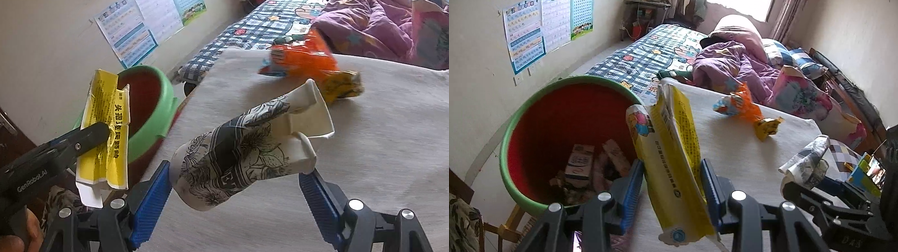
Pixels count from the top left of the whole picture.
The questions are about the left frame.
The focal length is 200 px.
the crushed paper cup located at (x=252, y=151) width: 3.6 centimetres
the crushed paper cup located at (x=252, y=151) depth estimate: 9.5 centimetres
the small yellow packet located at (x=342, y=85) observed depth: 23.8 centimetres
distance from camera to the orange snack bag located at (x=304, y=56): 27.4 centimetres
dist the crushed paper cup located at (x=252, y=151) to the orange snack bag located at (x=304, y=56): 22.5 centimetres
